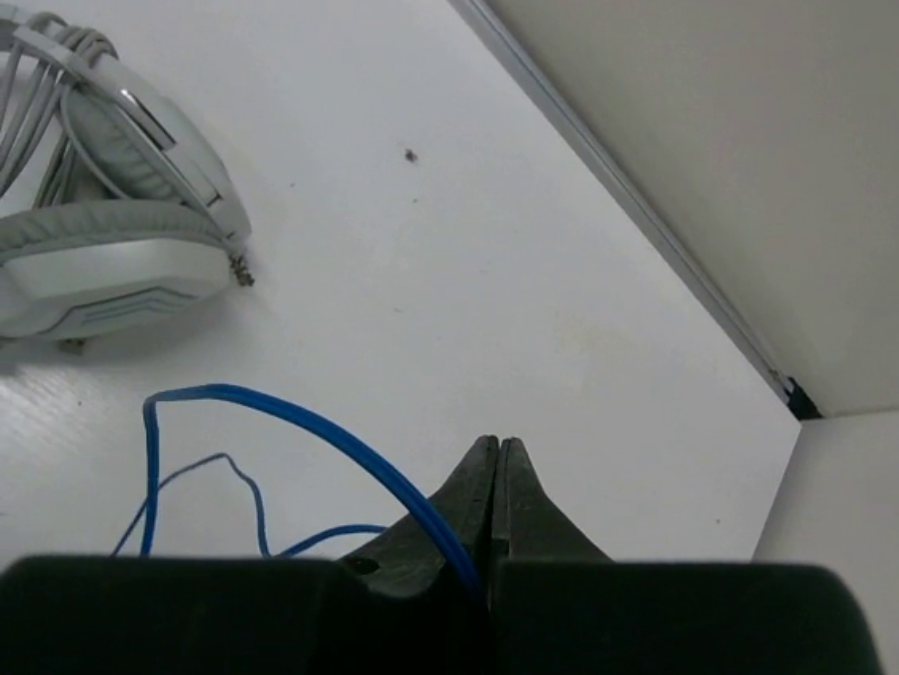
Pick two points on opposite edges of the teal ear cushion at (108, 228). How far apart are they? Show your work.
Real span: about 2.0 cm
Endpoints: (107, 202), (110, 243)
Span in the image = sqrt((110 - 107)^2 + (243 - 202)^2) = 41 px
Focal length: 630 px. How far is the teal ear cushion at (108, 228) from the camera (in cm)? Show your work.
Distance = focal length * real span / span in the image = 630 * 2.0 / 41 = 30.7 cm
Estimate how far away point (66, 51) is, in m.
0.301
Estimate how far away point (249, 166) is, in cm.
43.5
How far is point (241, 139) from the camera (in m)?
0.435
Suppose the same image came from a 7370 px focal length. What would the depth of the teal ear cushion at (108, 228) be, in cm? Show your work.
Distance = focal length * real span / span in the image = 7370 * 2.0 / 41 = 359.5 cm
